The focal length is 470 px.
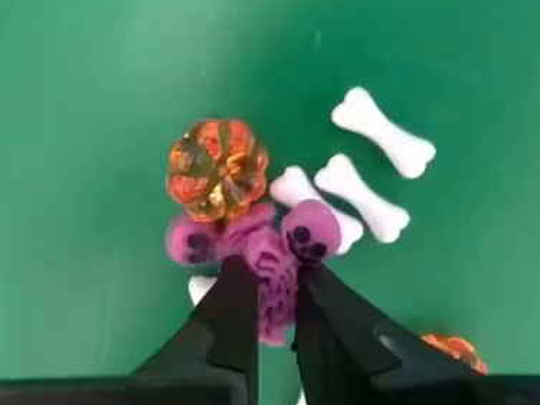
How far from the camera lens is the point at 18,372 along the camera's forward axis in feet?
0.433

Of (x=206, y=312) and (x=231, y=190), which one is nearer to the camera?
(x=206, y=312)

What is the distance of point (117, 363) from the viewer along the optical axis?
5.25 inches

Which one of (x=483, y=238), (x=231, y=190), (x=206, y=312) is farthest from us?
(x=483, y=238)

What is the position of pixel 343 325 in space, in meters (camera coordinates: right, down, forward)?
(0.011, 0.019, 0.075)

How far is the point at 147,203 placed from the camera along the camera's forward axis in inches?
4.70

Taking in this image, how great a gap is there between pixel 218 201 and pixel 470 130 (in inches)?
2.51

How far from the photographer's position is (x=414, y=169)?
11.5 cm

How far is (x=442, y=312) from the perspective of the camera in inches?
5.17

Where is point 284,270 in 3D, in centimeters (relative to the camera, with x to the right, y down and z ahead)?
(0.3, 1.5, 10.2)

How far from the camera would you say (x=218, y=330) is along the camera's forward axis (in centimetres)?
7.1

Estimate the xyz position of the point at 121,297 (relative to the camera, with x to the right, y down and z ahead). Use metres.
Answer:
(-0.041, 0.026, 0.127)

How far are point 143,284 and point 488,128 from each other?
9.7cm

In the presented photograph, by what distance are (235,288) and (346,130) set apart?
0.051m

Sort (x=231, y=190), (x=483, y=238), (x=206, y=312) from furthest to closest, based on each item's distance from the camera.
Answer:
1. (x=483, y=238)
2. (x=231, y=190)
3. (x=206, y=312)

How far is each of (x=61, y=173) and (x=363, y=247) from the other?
81 mm

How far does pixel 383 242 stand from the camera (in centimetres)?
12.5

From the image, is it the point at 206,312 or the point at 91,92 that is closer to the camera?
the point at 206,312

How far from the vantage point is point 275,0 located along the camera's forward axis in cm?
10.6

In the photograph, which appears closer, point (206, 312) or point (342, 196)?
point (206, 312)

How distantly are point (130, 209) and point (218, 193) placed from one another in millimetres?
29

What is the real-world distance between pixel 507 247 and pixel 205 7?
0.097 meters

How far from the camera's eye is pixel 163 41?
0.107m
